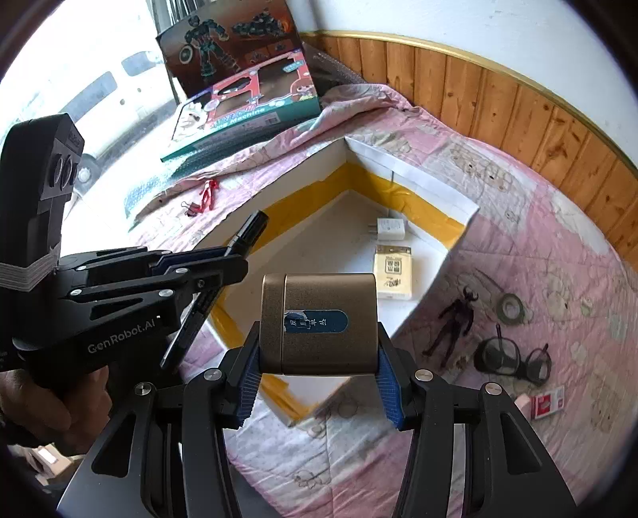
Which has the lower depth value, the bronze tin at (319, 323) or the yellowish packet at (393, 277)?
the bronze tin
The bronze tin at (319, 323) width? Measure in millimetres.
about 50mm
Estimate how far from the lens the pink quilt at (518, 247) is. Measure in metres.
about 0.316m
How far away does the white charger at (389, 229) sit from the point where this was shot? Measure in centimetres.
about 35.7cm
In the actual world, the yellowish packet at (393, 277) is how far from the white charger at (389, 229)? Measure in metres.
about 0.083m
